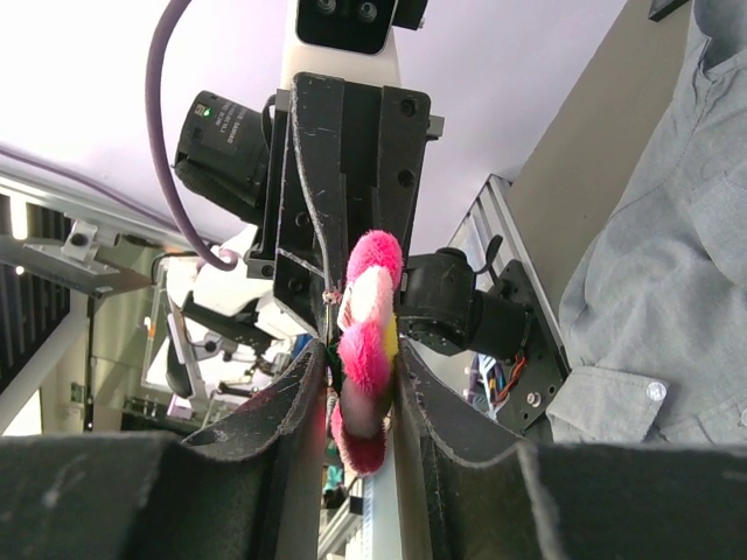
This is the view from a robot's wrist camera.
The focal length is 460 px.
The distance from the fingertips to the garment at column 655, row 302 is 24.9cm.
Straight-line range from the fingertips to the pale button at column 655, row 391: 23.5cm.
